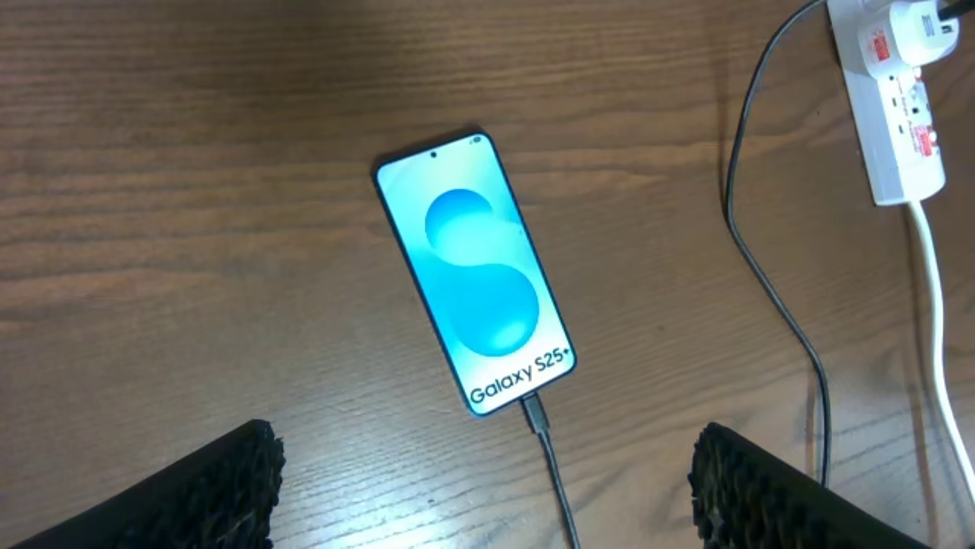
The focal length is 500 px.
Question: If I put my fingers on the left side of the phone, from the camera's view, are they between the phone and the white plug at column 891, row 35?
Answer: No

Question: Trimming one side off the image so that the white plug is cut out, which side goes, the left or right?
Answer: Right

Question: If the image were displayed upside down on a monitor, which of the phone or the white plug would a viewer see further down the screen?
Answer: The white plug

